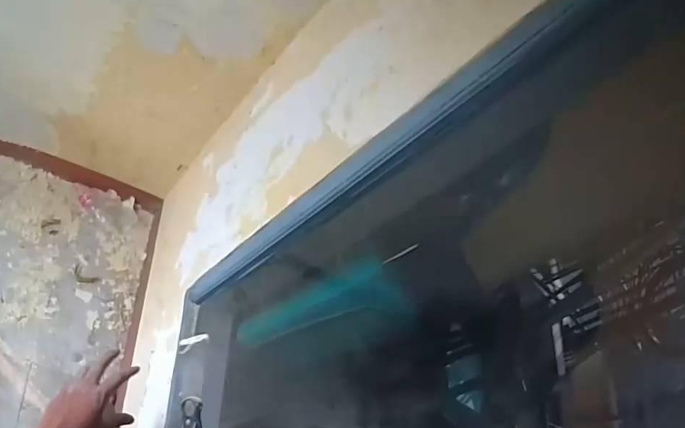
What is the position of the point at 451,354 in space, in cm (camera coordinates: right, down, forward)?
(54.4, 62.6, 200.5)

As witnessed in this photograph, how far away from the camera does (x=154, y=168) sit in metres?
1.487

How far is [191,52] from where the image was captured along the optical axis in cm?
113.7

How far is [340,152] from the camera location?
2.506 ft

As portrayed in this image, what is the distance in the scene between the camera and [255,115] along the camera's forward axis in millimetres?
1149

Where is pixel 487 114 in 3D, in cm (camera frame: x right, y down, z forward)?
(20.5, -13.7, 58.1)

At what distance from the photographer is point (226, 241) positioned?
100.0cm

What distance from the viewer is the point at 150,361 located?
108.5cm

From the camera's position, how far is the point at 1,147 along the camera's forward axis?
4.221ft

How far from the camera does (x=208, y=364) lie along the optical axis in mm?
1000

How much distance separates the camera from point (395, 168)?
68.5 cm
